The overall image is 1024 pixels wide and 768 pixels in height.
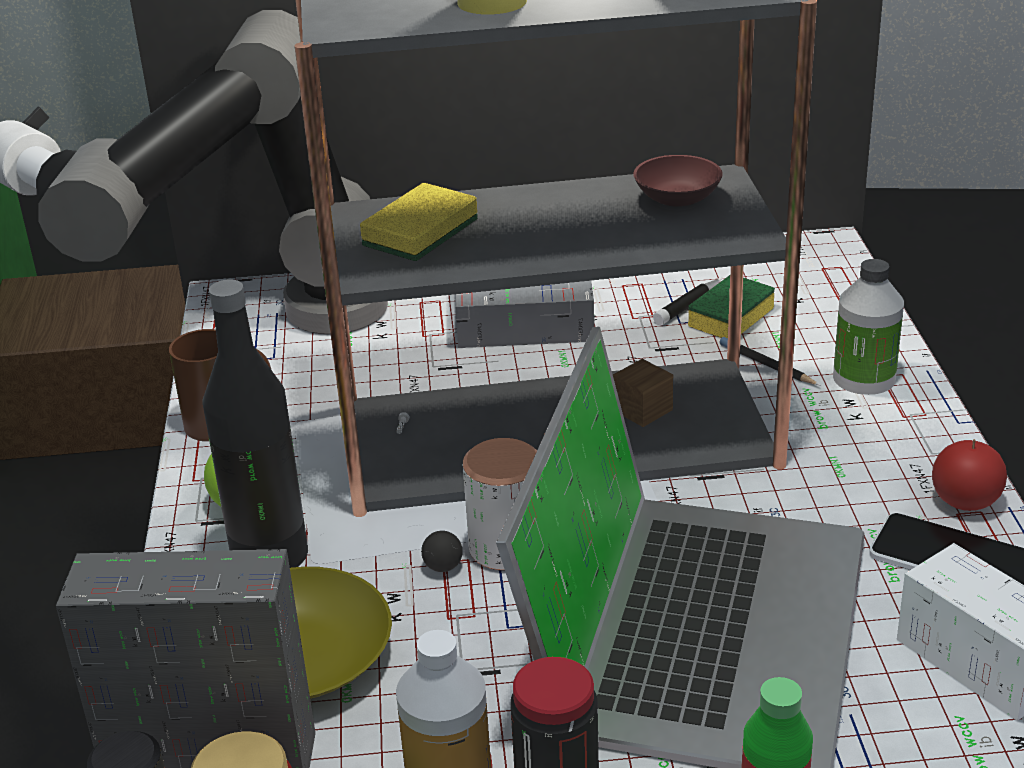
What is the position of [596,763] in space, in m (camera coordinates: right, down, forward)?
(0.067, 0.300, 1.220)

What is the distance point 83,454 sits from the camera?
3124 mm

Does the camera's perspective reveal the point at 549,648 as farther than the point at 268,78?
No

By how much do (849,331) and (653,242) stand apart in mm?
309

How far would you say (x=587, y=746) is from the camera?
3.918 feet

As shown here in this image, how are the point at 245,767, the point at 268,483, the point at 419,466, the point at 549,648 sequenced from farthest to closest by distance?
1. the point at 419,466
2. the point at 268,483
3. the point at 549,648
4. the point at 245,767

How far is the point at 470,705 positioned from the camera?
1.181 metres

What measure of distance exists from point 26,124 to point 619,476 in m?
0.843

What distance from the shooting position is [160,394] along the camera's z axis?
3.067m

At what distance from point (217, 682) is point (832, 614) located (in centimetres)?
55.5

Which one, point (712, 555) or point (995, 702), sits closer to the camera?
point (995, 702)

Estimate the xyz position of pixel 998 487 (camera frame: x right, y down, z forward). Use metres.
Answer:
(0.473, 0.101, 1.502)

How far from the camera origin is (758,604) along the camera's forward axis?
4.635 feet

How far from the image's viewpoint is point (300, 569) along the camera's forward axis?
145.2 cm

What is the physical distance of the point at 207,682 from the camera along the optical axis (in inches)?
47.35

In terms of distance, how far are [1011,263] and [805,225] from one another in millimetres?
1761

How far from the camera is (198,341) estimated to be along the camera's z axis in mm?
1698
